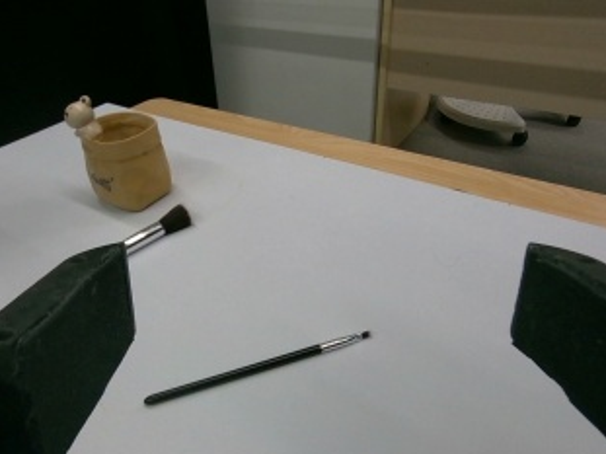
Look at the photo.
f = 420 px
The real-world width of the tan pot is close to 7.2 centimetres.
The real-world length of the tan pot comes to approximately 10.3 centimetres.
